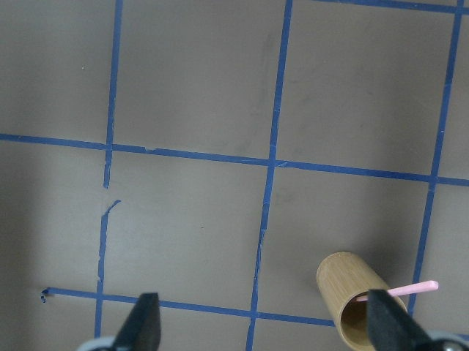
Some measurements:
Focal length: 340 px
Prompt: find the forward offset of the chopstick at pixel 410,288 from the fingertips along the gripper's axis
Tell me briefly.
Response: Still 16.2 centimetres.

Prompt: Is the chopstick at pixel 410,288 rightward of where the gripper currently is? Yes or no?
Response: yes

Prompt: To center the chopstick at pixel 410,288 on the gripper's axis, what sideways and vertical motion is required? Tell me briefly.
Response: You'd move 15.5 centimetres to the right and 7.0 centimetres down.

